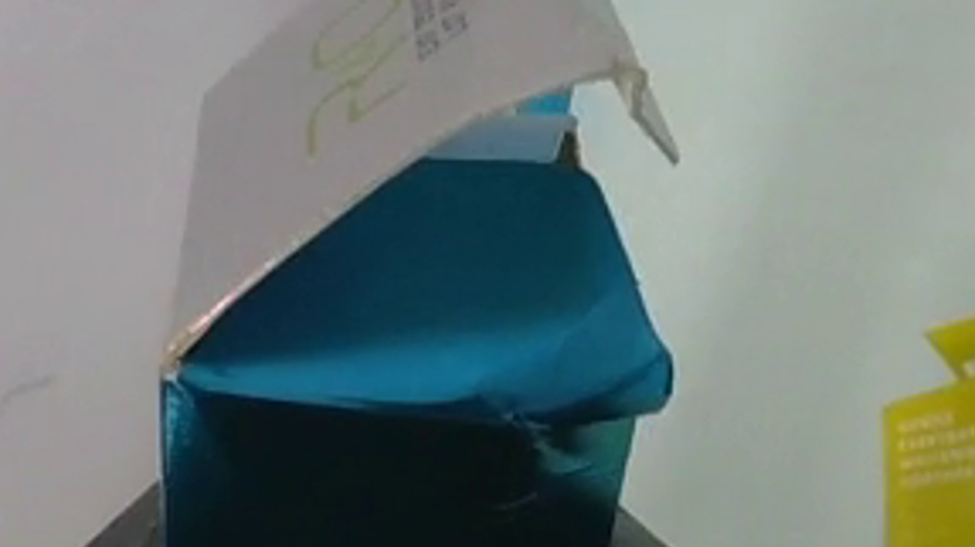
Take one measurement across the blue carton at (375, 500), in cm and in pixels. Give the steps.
True size ~ 3.6 cm
Opposite edges: (163, 499), (615, 503)
Apparent size = sqrt((615 - 163)**2 + (503 - 499)**2) = 452 px
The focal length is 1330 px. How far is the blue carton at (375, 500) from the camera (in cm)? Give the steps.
Depth = focal length * true size / apparent size = 1330 * 3.6 / 452 = 10.6 cm
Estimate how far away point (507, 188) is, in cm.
11.7
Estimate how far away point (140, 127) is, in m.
0.792
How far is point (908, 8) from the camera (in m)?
0.378
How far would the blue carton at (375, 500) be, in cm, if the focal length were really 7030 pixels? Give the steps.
Depth = focal length * true size / apparent size = 7030 * 3.6 / 452 = 56.0 cm
